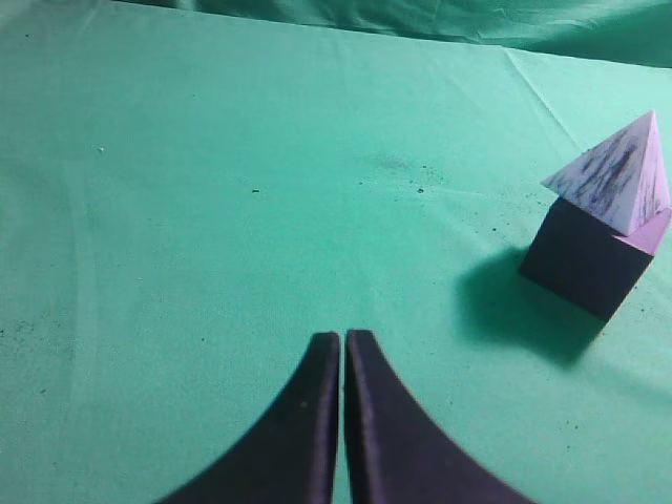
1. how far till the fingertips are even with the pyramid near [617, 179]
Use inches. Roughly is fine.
8 in
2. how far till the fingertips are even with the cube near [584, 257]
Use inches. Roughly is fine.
7 in
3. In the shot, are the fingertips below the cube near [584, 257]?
yes
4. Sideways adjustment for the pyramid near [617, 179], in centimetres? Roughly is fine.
16 cm to the right
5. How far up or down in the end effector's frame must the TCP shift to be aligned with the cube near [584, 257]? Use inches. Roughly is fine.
2 in down
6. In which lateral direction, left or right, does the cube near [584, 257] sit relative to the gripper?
right
